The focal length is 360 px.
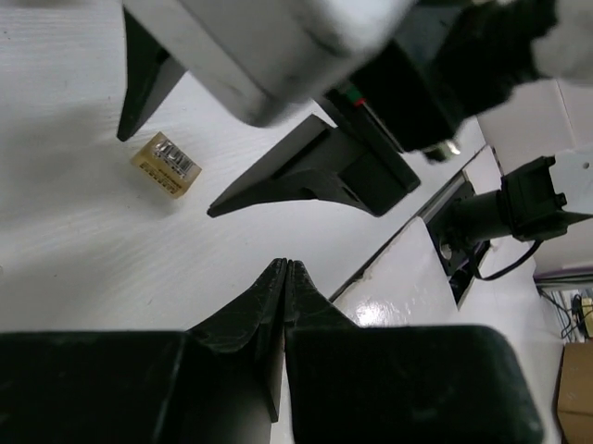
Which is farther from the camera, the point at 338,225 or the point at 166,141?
the point at 338,225

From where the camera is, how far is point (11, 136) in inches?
6.30

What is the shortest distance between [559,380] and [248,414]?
33.20 inches

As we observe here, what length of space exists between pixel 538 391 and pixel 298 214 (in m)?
0.579

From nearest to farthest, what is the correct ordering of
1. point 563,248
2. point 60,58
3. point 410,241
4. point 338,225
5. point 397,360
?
point 397,360, point 60,58, point 338,225, point 410,241, point 563,248

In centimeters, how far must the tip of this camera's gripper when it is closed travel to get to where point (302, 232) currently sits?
13.0

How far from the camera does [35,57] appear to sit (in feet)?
0.569

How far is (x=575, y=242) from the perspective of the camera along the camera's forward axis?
2.285 ft

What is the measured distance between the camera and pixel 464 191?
54.7cm

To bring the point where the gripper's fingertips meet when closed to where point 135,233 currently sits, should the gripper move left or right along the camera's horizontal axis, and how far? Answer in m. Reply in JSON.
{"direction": "left", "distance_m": 0.080}

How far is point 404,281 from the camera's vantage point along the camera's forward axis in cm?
36.5

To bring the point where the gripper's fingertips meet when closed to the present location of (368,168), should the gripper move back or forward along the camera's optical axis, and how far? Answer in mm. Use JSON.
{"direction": "back", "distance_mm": 46}

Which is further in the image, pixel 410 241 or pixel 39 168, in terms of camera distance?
pixel 410 241

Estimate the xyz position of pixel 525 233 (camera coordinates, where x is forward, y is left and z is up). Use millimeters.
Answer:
(421, -266, -7)

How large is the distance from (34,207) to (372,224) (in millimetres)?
268

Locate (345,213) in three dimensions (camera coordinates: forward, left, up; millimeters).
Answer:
(322, -41, 12)

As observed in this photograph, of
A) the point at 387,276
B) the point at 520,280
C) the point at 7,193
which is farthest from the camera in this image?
the point at 520,280

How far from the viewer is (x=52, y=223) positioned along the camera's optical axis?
16.4cm

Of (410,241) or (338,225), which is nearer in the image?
(338,225)

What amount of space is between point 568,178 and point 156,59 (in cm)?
41.5

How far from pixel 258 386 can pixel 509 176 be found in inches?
18.56

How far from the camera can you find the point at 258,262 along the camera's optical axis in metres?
0.242

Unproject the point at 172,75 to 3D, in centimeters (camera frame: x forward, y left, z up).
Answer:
(15.2, 5.3, 6.4)

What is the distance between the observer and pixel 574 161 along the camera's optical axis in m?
0.372

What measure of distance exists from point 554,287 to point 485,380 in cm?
86.6

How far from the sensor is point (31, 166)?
0.534 ft

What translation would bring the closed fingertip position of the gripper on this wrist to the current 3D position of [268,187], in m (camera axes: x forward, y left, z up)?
(0.005, 0.007, 0.033)
